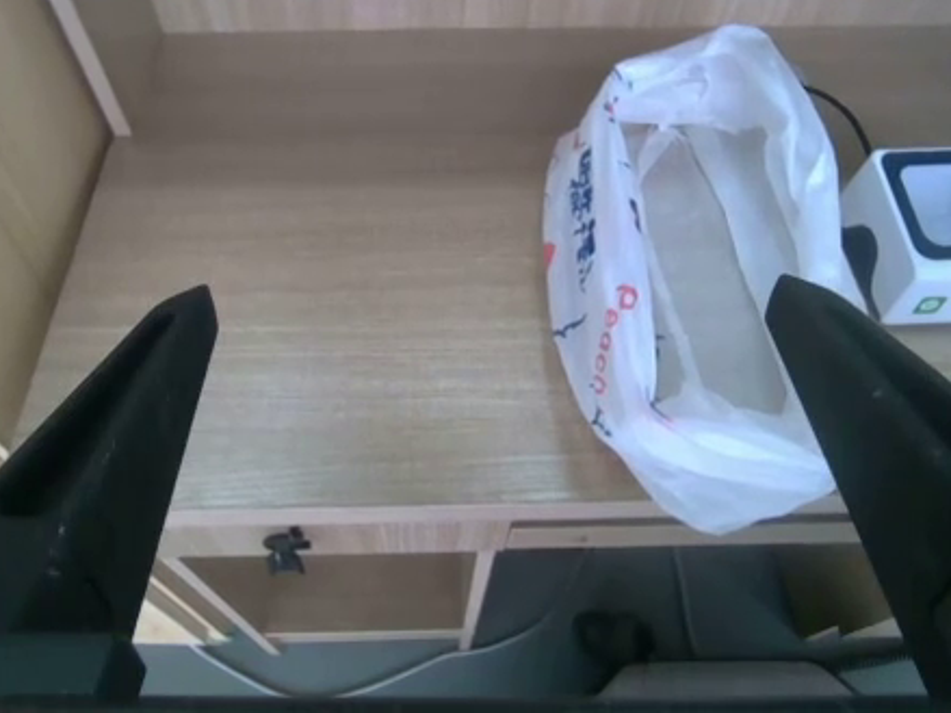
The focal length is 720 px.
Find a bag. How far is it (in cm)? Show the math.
Position in the image: (583, 258)
Edge pixels: (548, 318), (845, 255)
Size in pixels = √((845 − 548)² + (318 − 255)²) = 304 px
True size ≈ 18.9 cm
Depth = focal length × true size / size in pixels = 720 × 18.9 / 304 = 44.8 cm
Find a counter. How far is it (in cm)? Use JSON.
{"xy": [336, 304], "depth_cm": 51.2}
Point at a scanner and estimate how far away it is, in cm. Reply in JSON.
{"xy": [943, 226], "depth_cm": 48.1}
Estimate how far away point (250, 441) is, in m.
0.452
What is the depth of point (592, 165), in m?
0.475
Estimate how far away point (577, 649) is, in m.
1.049
